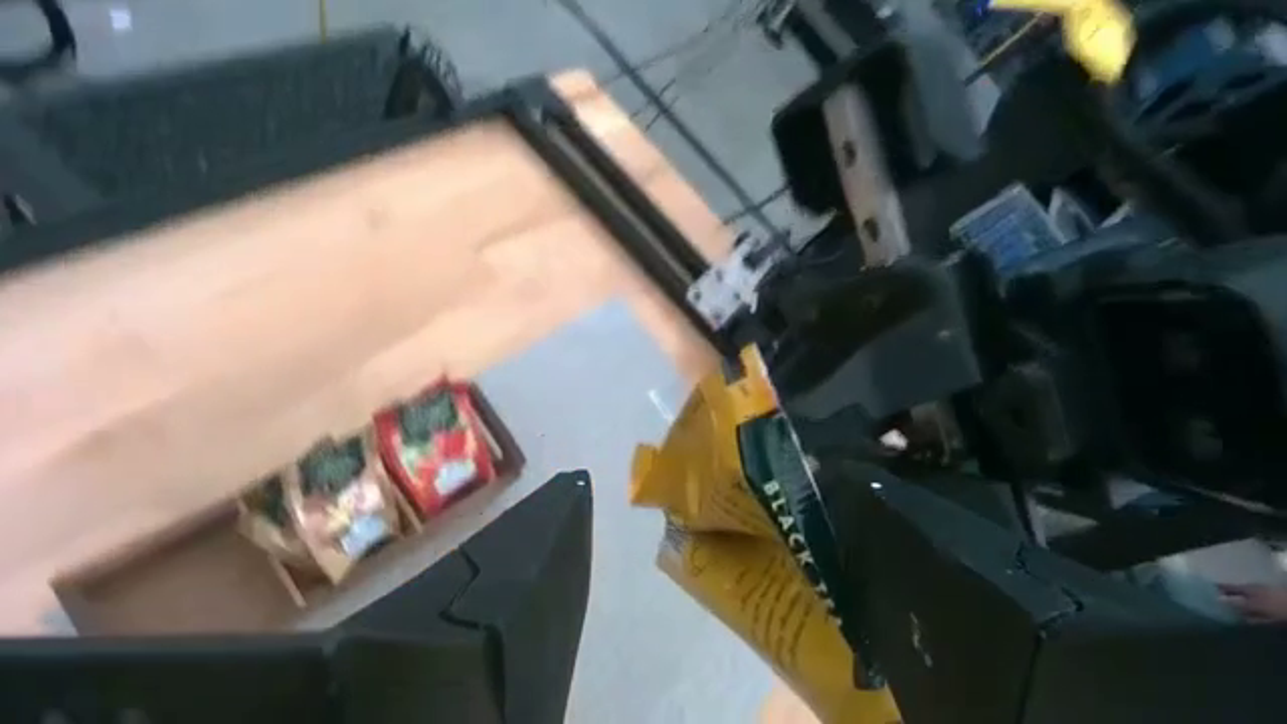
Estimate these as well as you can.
- Looking at the red packet located at <431, 435>, how wide is it? Measure in cm. Round it.
= 7
- Which one is more distant from the lens: the red packet located at <431, 435> or the yellow packet located at <734, 572>?
= red packet
- what depth is the wooden tray located at <190, 582> at
Measure in cm. Round it.
= 36
